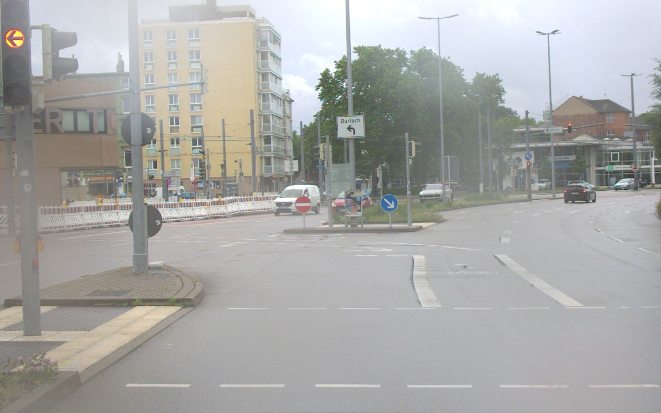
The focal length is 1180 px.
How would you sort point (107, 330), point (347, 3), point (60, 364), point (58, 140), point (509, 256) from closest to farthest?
point (60, 364), point (107, 330), point (509, 256), point (347, 3), point (58, 140)

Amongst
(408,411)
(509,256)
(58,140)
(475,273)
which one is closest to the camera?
(408,411)

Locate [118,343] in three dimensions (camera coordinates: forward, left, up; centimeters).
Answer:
(1160, 206, -138)

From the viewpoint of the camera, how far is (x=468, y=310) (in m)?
14.8

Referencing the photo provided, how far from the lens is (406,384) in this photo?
30.4ft

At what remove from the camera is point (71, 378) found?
8.89 m

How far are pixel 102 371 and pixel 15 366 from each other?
2.66 ft

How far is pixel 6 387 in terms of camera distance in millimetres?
8396

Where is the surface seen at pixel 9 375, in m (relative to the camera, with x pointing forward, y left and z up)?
(8.90, 2.41, -1.30)

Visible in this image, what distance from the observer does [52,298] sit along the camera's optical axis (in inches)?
602

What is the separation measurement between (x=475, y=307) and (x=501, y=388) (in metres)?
6.06

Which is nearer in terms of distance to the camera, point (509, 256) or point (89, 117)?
point (509, 256)

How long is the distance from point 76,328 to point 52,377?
3.83 m

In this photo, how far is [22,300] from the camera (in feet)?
49.7

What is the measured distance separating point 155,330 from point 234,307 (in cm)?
259

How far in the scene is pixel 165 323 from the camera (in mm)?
13357

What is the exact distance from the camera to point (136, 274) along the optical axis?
1966 centimetres

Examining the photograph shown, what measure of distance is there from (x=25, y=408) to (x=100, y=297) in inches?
304

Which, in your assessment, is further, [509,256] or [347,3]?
[347,3]

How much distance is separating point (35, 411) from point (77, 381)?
1.22m

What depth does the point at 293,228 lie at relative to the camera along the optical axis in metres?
40.1

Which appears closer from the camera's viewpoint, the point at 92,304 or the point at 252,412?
the point at 252,412

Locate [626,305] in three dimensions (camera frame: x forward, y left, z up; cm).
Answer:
(1508, -381, -132)
